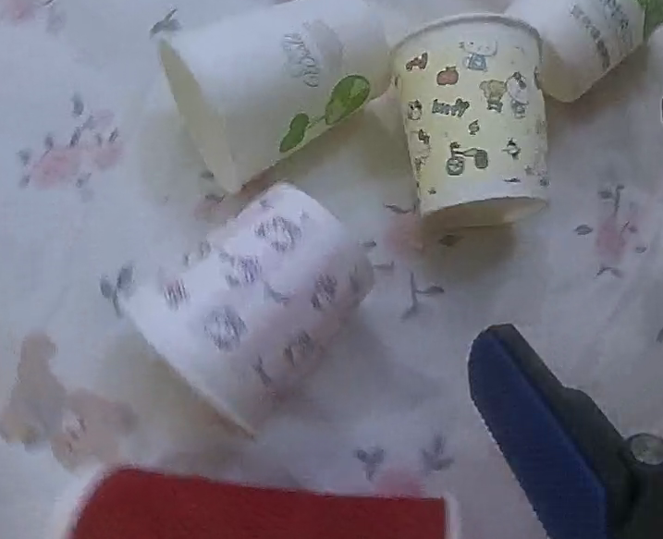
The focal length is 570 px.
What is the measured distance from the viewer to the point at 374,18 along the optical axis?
0.706 feet

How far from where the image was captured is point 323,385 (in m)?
0.229

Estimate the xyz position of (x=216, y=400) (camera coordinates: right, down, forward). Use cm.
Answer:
(-3.3, 4.1, 16.9)

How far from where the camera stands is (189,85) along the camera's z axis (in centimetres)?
20.0

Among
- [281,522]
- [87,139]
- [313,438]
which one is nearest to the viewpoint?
[281,522]

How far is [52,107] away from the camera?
247mm

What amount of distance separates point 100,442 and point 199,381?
0.084 m

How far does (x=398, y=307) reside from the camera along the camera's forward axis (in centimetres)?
23.6

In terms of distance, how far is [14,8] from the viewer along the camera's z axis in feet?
0.842

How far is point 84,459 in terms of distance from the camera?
0.703 feet

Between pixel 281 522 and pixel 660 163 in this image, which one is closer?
pixel 281 522

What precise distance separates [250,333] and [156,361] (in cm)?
7.3

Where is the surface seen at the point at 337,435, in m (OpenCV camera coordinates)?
(0.004, 0.068, 0.226)

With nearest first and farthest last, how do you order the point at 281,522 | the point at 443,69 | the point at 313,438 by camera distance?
the point at 281,522, the point at 443,69, the point at 313,438

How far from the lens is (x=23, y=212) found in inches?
9.24

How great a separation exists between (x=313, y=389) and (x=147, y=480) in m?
0.077

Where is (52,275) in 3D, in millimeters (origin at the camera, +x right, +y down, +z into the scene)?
(-122, 6, 230)

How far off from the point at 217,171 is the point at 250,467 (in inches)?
4.86

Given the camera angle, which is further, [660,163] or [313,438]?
[660,163]

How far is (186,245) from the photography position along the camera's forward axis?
0.238m

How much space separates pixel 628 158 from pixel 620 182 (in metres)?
0.014

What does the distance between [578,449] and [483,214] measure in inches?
5.99

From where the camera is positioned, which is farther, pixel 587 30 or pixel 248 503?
pixel 587 30
